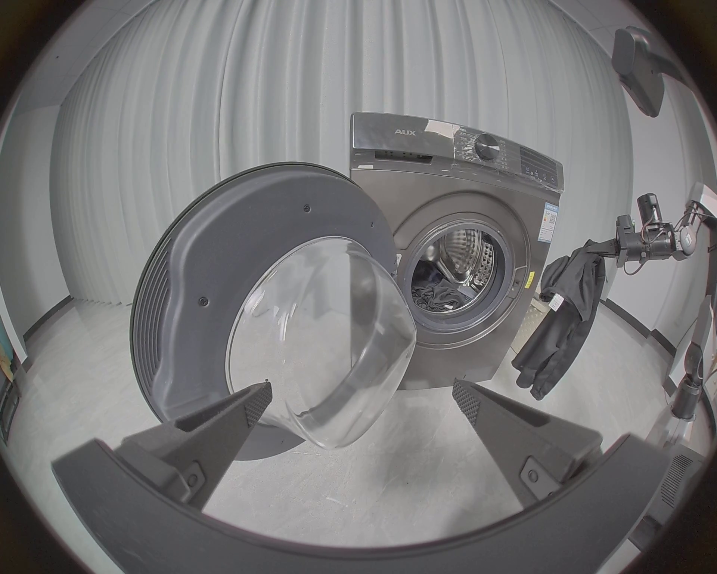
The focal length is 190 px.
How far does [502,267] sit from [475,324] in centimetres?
18.9

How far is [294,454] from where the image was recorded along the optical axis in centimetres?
44.8

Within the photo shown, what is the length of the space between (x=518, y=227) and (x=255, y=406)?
0.612 meters

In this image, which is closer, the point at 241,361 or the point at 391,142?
the point at 241,361

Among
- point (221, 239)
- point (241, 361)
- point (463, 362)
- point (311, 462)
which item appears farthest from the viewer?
point (463, 362)

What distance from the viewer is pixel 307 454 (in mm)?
455

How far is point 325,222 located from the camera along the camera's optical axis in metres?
0.210

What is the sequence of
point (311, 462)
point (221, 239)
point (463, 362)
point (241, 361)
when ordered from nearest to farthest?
point (221, 239)
point (241, 361)
point (311, 462)
point (463, 362)

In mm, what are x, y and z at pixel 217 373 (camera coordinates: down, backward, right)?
(79, -143, -128)

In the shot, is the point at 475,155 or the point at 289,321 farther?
the point at 475,155

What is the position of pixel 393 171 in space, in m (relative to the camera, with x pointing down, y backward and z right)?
(-0.236, -0.359, 0.071)

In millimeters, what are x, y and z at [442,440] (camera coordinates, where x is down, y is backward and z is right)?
(497, -489, 271)

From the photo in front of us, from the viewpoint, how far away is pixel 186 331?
0.115 m

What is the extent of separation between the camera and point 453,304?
1.987ft

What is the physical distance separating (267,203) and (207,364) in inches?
5.83

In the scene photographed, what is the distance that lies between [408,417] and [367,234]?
628 millimetres

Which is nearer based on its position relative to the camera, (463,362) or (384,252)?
(384,252)

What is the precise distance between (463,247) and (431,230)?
413mm

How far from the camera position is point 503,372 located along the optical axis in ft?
2.350

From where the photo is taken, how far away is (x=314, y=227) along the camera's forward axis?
0.200 m

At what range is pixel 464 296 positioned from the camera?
640 millimetres

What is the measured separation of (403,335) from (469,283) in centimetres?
64.5

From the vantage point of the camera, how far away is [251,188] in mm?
135
